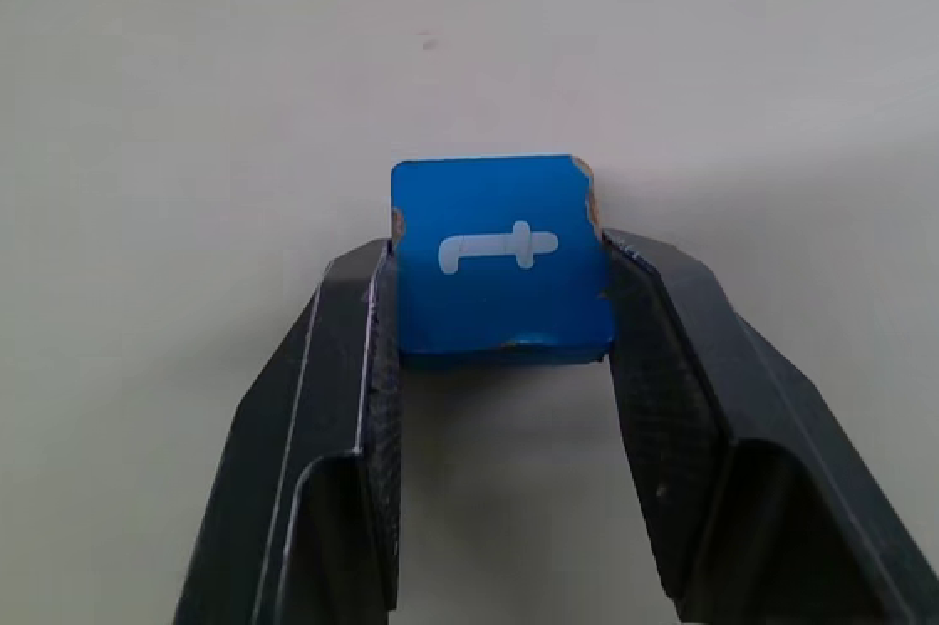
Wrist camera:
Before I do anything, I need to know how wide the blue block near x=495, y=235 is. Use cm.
approx. 2.9 cm
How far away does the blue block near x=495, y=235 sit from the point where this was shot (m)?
approx. 0.097 m
